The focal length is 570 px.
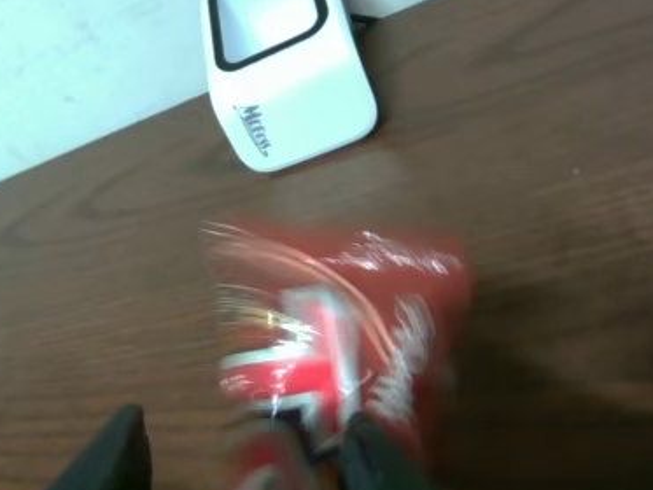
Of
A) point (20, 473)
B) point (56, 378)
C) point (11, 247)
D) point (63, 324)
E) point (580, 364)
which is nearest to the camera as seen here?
point (580, 364)

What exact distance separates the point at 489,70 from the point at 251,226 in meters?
0.158

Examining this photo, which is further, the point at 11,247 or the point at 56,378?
the point at 11,247

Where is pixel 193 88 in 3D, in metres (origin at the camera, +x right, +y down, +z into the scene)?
(-0.109, -0.128, 0.453)

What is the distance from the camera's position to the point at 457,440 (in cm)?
19.9

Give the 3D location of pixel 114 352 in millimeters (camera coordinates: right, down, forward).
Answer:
(-113, 57, 291)

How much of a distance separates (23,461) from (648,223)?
0.971ft

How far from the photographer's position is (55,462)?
256 millimetres

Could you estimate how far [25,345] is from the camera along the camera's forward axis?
326mm

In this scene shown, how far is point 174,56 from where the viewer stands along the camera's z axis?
0.435 meters

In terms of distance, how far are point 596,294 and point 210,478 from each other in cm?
16.1

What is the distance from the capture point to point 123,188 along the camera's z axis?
0.404m

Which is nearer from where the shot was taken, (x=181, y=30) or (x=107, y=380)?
(x=107, y=380)

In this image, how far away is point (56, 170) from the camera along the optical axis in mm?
472

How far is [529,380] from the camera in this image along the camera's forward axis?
0.669 ft

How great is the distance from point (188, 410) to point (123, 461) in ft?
0.620

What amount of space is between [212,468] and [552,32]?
0.942ft

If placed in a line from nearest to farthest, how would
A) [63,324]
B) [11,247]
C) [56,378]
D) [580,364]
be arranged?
[580,364], [56,378], [63,324], [11,247]

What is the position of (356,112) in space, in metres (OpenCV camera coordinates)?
(0.015, -0.072, 0.314)

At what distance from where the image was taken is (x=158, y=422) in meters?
0.250

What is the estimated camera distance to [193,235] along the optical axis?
33.3cm

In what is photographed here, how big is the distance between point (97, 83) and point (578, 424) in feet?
1.375

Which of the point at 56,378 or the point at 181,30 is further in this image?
the point at 181,30
